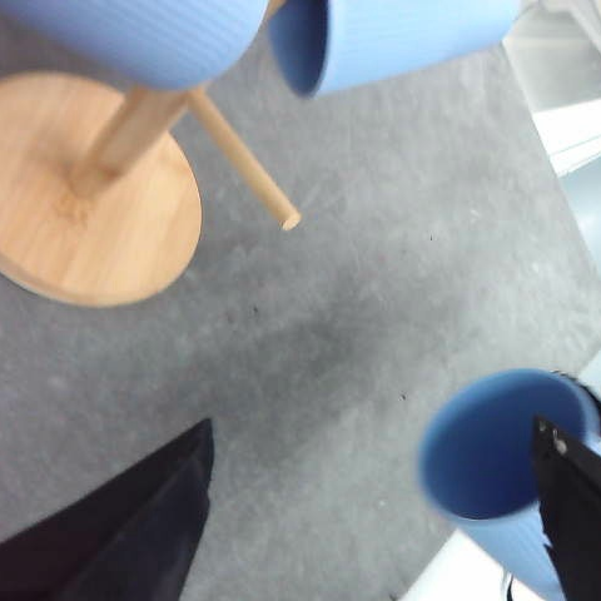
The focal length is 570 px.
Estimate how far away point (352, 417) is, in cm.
47.2
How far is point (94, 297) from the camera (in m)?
0.350
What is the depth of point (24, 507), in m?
0.302
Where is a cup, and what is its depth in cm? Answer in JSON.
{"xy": [334, 44], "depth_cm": 23.7}
